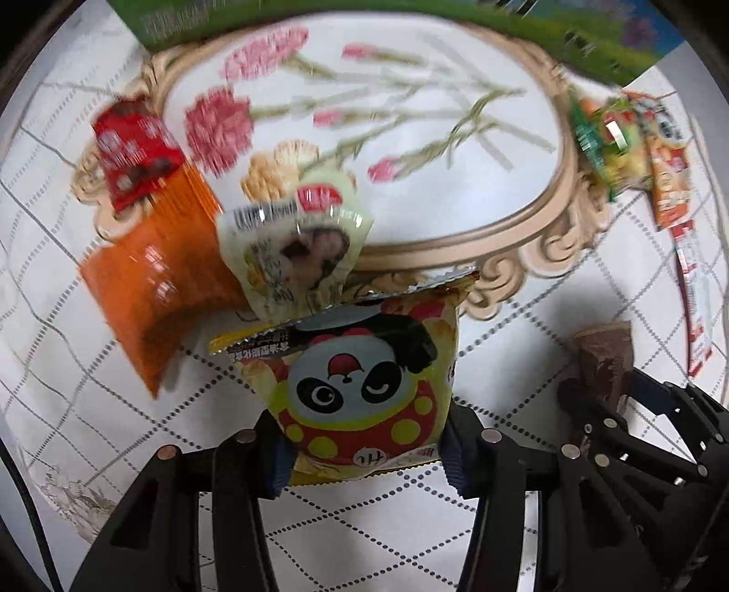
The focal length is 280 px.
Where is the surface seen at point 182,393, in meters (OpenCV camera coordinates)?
(-0.098, 0.045, 0.119)

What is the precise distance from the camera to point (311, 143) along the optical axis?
0.312 ft

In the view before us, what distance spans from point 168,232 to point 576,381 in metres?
0.228

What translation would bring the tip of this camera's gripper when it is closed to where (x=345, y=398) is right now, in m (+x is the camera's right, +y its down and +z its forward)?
(-0.006, -0.010, -0.057)

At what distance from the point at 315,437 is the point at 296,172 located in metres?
0.096

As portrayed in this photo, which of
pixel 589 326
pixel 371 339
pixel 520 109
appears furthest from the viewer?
pixel 589 326

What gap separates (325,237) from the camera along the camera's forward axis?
106 mm

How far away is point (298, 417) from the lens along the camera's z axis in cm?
7.5

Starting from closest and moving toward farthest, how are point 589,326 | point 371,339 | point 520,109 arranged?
point 371,339 < point 520,109 < point 589,326

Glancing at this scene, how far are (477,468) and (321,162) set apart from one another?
0.119m

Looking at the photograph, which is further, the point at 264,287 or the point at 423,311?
the point at 264,287

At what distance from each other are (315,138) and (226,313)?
0.084m

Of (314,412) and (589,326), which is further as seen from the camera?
(589,326)

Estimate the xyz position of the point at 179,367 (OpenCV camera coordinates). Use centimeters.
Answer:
(-9.7, 3.1, 11.9)

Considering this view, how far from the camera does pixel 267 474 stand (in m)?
0.066

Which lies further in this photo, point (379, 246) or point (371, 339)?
point (379, 246)

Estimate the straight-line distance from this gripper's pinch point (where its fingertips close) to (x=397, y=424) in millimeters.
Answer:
55

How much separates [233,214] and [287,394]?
78 mm

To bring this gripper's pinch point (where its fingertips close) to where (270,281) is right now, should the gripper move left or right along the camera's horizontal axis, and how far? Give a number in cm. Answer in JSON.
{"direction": "left", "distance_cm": 4.0}

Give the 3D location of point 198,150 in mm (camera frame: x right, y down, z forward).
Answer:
(-77, -72, 95)

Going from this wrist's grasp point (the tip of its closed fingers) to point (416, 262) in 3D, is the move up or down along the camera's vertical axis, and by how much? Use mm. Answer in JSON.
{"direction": "up", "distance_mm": 53}

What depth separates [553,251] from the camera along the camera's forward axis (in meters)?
0.108

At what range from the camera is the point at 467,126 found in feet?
0.307

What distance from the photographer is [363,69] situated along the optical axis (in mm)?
87

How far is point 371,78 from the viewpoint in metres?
0.088

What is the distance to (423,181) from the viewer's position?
0.099m
